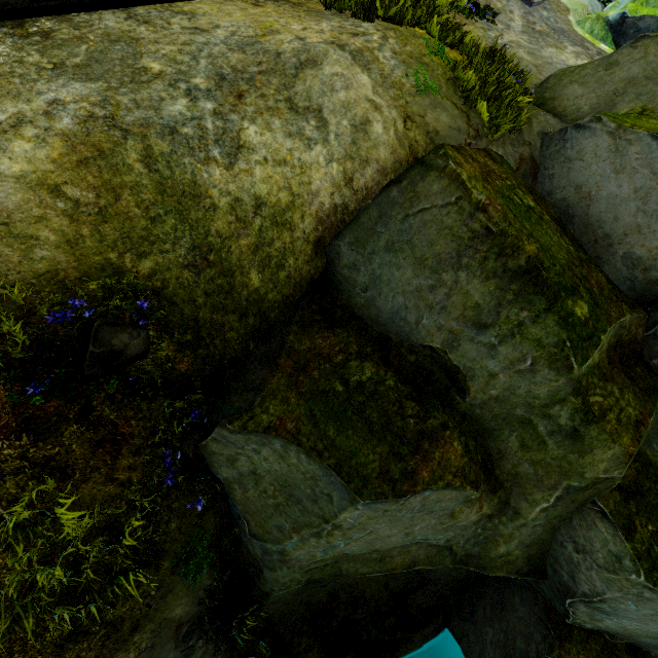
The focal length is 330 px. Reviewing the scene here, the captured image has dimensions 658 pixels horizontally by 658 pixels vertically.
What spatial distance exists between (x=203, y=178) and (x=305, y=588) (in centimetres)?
759

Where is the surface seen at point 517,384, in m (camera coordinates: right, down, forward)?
(2.06, 0.60, 3.60)

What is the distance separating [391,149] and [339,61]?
1.45 m

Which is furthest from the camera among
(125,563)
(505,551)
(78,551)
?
(505,551)

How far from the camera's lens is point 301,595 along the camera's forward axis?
6633 millimetres

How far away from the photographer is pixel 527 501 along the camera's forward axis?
4.05m

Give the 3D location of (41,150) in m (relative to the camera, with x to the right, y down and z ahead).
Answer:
(-3.03, -1.88, 3.47)

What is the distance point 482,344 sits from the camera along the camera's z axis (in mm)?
3656

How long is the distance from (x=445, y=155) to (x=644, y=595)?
544 cm

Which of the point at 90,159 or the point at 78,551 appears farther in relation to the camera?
the point at 90,159

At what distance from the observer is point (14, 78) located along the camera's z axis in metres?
3.79

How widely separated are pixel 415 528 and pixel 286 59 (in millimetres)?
6519

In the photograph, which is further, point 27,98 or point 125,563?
point 27,98

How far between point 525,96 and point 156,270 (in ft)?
21.8

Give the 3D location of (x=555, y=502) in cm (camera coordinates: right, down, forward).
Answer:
(267, 204, 388)

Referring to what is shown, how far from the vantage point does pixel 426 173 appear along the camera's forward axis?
12.1 ft

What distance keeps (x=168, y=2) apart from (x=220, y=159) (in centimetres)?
359

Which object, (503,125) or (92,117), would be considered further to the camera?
(503,125)

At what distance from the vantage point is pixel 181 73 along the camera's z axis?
434 cm

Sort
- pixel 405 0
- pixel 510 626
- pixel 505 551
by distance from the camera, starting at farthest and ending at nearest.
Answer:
pixel 405 0 → pixel 510 626 → pixel 505 551

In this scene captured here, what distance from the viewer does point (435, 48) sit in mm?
5742

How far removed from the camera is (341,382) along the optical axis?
4.04 metres

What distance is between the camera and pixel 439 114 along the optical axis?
5.07 meters
